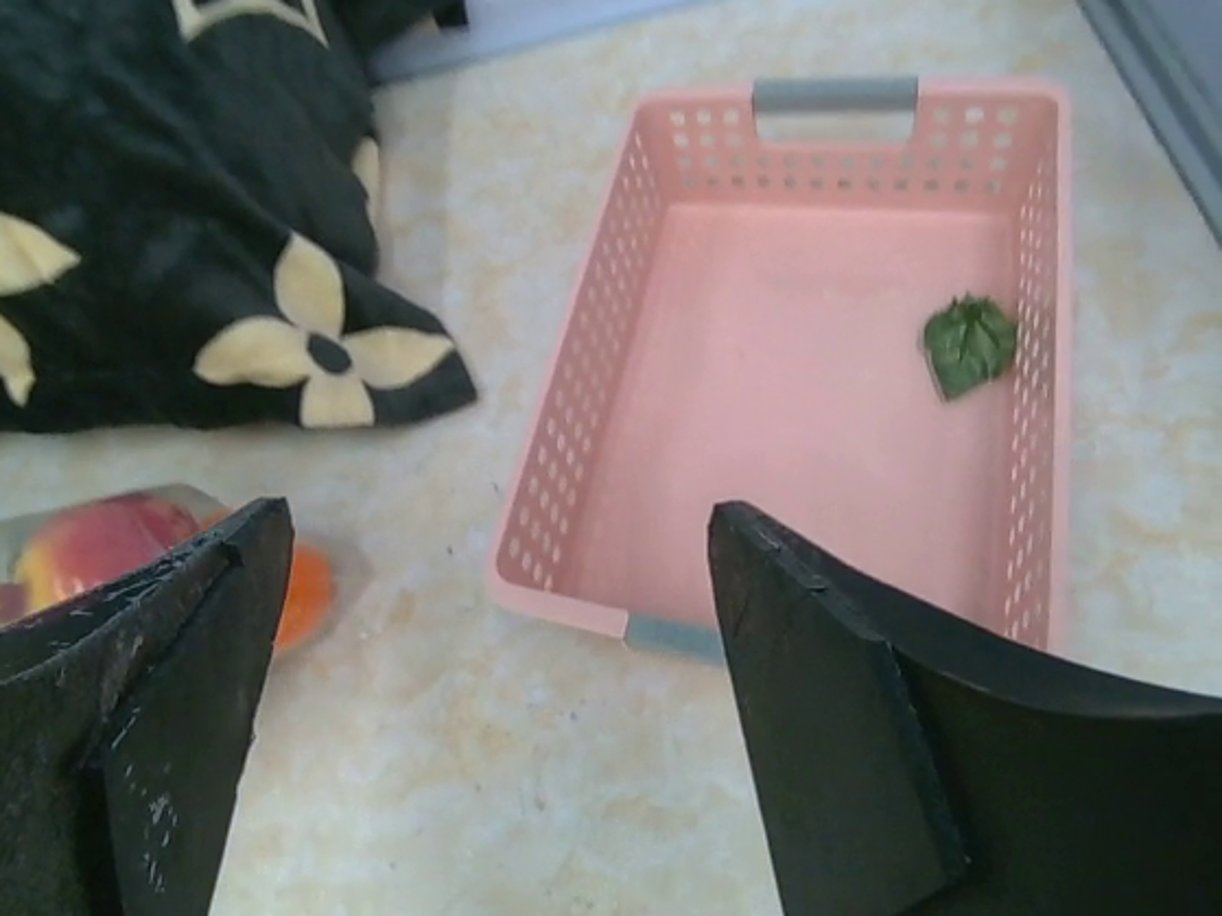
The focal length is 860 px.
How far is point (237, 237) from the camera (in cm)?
46.9
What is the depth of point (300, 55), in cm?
55.1
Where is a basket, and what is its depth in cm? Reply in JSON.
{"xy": [578, 414], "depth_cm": 42.6}
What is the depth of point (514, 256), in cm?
54.9
